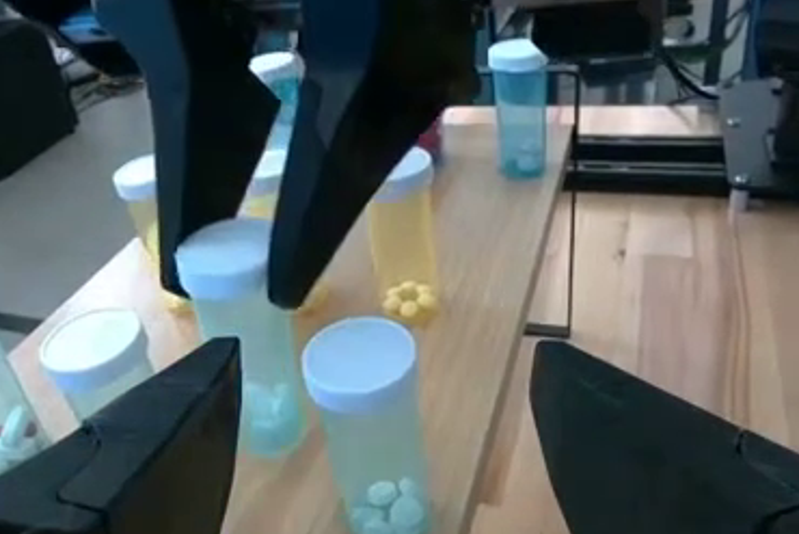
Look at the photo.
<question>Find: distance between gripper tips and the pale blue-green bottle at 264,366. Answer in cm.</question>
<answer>8 centimetres</answer>
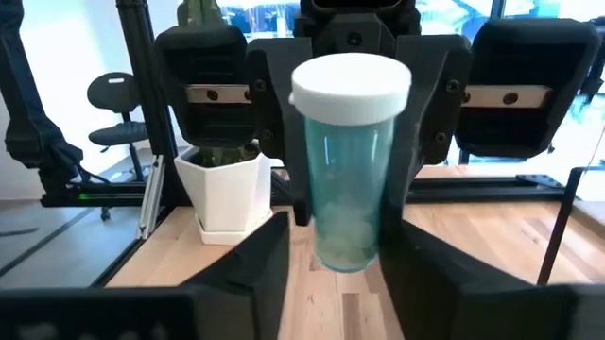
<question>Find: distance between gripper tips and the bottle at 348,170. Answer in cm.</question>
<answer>3 centimetres</answer>
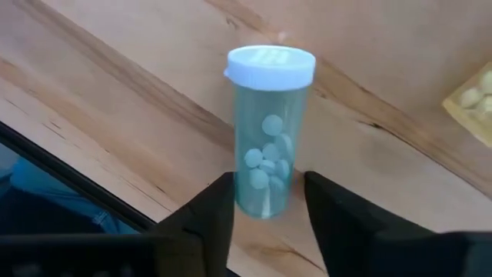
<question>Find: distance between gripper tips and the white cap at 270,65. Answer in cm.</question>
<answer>5 centimetres</answer>
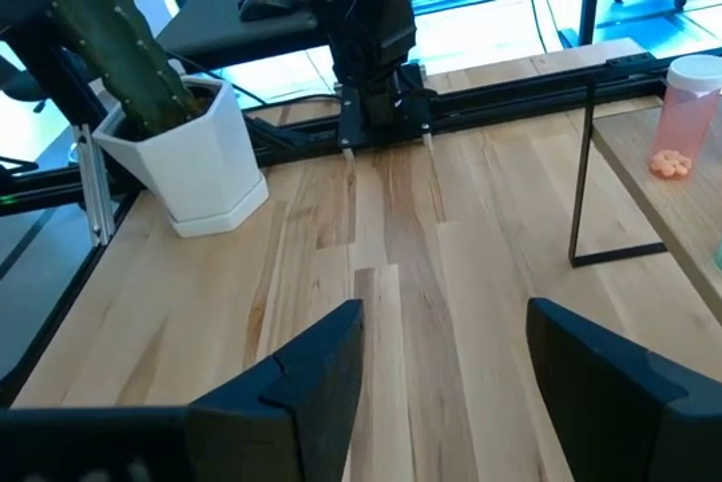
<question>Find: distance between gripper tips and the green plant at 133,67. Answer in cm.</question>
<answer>43 centimetres</answer>
